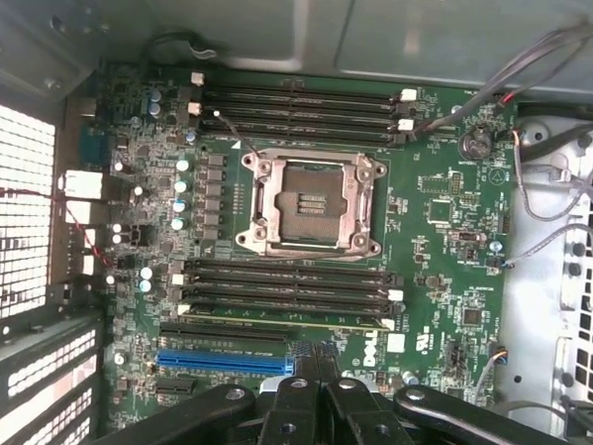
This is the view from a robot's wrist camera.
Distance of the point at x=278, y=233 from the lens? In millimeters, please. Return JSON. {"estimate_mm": 274}
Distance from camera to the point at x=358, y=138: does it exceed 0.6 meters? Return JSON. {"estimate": false}
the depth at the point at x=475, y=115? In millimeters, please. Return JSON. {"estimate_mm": 280}
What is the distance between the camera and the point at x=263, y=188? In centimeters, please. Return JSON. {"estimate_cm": 27.5}
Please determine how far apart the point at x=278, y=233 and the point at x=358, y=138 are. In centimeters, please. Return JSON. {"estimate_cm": 8.8}
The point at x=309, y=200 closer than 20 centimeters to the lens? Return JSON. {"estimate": false}
